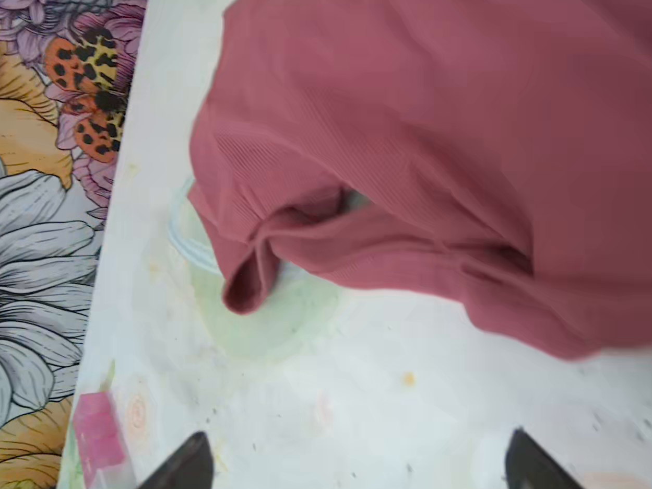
Prompt: What 3D move, in the hand's own frame, puts the fingertips on the cloth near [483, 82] in inches?
Response: About 1.7 in right, 3.2 in up and 2.6 in forward.

